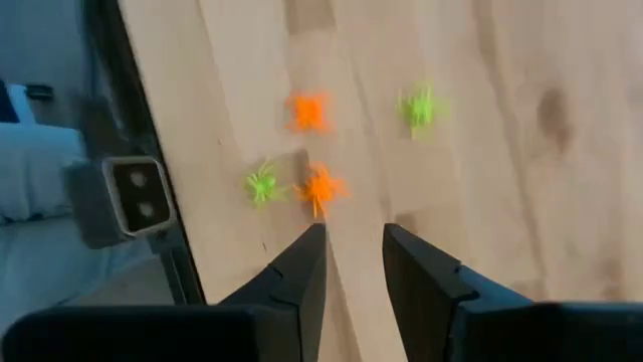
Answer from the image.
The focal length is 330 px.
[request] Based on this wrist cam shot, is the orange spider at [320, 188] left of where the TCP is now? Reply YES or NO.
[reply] YES
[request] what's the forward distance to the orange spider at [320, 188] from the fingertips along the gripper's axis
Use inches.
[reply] About 4.0 inches along the axis.
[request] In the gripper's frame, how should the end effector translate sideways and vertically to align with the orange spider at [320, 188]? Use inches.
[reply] You'd move 0.6 inches left and 0.9 inches down.
